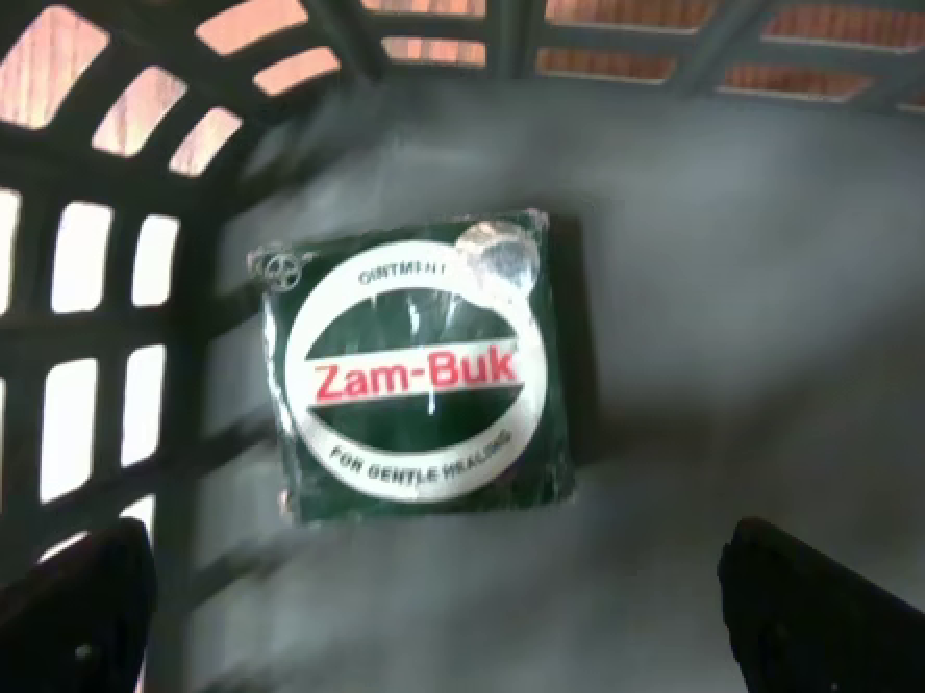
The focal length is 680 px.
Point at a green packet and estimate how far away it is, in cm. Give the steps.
Position in the image: (409, 311)
Opposite edges: (272, 389), (557, 355)
Apparent size = sqrt((557 - 272)^2 + (389 - 355)^2) = 287 px
Real size: about 6.2 cm
Depth = focal length * real size / apparent size = 680 * 6.2 / 287 = 14.7 cm
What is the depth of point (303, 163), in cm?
16.5
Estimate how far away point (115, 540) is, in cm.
8.7
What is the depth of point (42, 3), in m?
0.091
